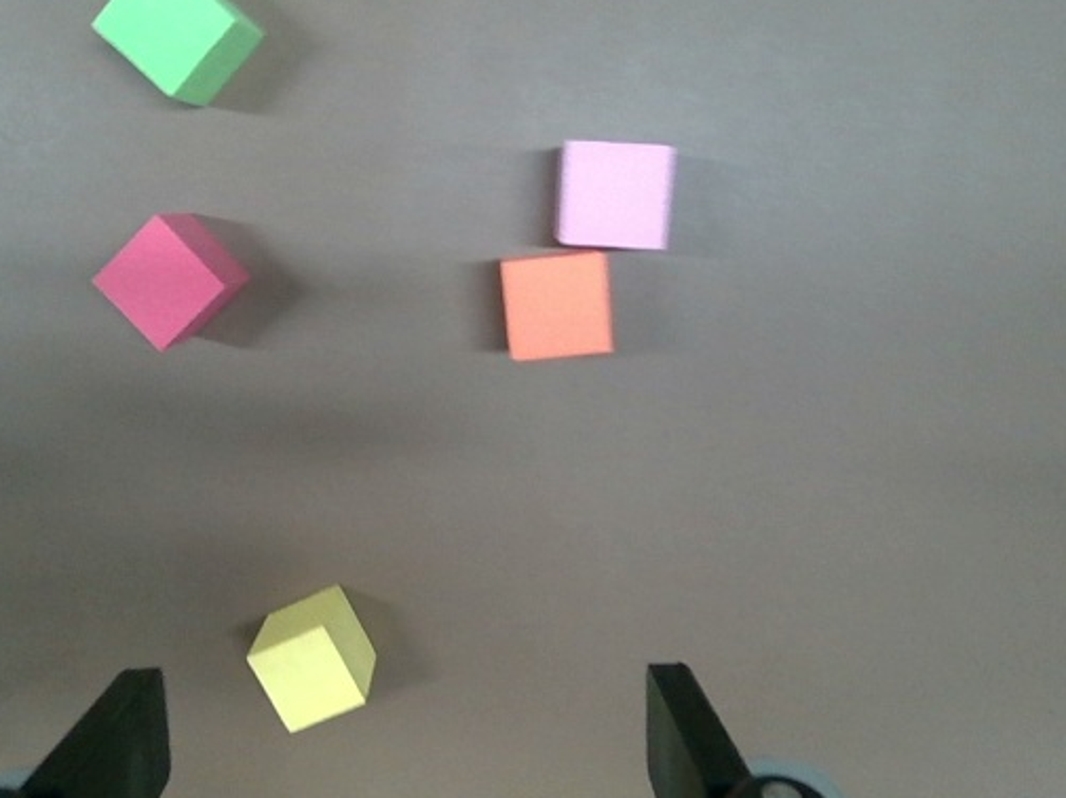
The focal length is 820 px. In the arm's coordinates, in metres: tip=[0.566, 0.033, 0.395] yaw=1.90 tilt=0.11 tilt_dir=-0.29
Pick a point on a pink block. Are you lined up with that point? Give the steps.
Pink block: at (174, 275)
Going straight down, the gripper lands at: (478, 345)
Error right in the picture ~ -0.183 m
Error up in the picture ~ 0.053 m
Picture right, in the arm's axes = (cos(yaw), sin(yaw)) = (cos(1.90), sin(1.90)) = (-0.323, 0.946)
Picture up, in the arm's axes = (-sin(yaw), cos(yaw)) = (-0.946, -0.323)
Move = error right * picture right + error up * picture up = -0.183 * (-0.323, 0.946) + 0.053 * (-0.946, -0.323) = (0.009, -0.190) m
Target = tip + move = (0.566, 0.033) + (0.009, -0.190) = (0.575, -0.157) m
Length of the move = sqrt(0.009**2 + (-0.190)**2) = 0.190 m
Lined up (within 0.02 m)? 0.190 >= 0.02, so no
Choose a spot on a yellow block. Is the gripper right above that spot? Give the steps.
Yellow block: at (311, 659)
Going straight down, the gripper lands at: (478, 345)
Error right in the picture ~ -0.111 m
Error up in the picture ~ -0.204 m
Picture right, in the arm's axes = (cos(yaw), sin(yaw)) = (cos(1.90), sin(1.90)) = (-0.323, 0.946)
Picture up, in the arm's axes = (-sin(yaw), cos(yaw)) = (-0.946, -0.323)
Move = error right * picture right + error up * picture up = -0.111 * (-0.323, 0.946) + (-0.204) * (-0.946, -0.323) = (0.229, -0.039) m
Target = tip + move = (0.566, 0.033) + (0.229, -0.039) = (0.795, -0.006) m
Length of the move = sqrt(0.229**2 + (-0.039)**2) = 0.232 m
Lined up (within 0.02 m)? 0.232 >= 0.02, so no
